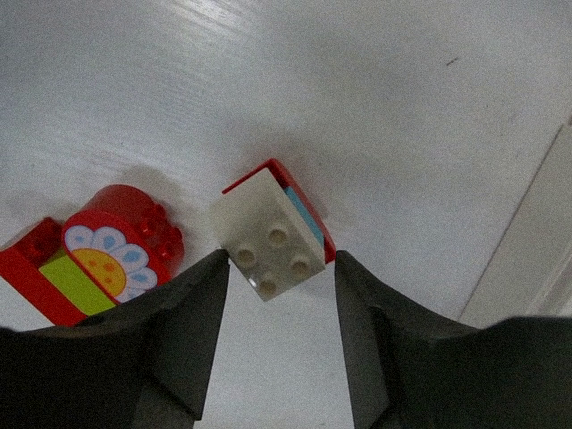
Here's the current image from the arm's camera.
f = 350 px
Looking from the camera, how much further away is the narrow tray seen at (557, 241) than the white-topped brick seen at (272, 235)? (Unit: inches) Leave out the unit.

1.3

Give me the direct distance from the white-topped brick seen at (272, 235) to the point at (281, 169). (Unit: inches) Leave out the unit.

1.9

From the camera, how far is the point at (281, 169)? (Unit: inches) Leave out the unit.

7.0

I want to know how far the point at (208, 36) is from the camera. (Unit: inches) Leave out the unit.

6.2

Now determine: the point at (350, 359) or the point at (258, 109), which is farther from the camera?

point at (258, 109)

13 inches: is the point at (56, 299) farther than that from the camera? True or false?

false

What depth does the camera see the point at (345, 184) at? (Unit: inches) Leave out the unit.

7.7

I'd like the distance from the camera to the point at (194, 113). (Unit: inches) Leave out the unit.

6.8

